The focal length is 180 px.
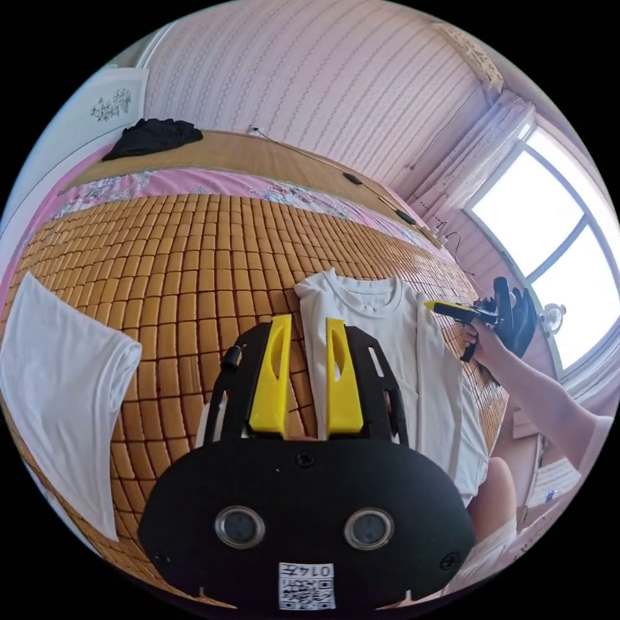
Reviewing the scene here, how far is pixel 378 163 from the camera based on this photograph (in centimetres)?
123.4

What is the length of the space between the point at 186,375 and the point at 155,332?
0.207 feet

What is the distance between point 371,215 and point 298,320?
638 mm

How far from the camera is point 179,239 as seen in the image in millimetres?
228

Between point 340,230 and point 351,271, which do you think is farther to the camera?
point 340,230

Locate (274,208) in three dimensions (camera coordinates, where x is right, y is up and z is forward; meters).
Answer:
(-0.090, 0.250, 0.376)

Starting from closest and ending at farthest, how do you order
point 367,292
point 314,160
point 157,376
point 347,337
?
point 347,337 → point 157,376 → point 367,292 → point 314,160

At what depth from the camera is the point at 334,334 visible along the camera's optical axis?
0.11 metres

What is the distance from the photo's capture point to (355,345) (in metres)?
0.10

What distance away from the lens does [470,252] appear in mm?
1298

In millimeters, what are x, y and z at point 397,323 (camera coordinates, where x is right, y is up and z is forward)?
(171, -13, 344)

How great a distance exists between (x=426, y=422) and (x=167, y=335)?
0.40m

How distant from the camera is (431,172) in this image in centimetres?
130.7

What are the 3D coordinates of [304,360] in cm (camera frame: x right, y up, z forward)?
(-1.0, -5.3, 22.0)

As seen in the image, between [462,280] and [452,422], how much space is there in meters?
1.00

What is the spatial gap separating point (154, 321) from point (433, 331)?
0.53 metres

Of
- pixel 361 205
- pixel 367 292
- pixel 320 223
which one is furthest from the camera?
pixel 361 205

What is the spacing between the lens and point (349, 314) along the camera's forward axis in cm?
29.3

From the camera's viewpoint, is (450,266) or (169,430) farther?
(450,266)

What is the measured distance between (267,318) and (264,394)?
166 millimetres

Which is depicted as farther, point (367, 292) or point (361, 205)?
point (361, 205)

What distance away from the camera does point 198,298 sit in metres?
0.20

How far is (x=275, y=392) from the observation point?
0.07 m
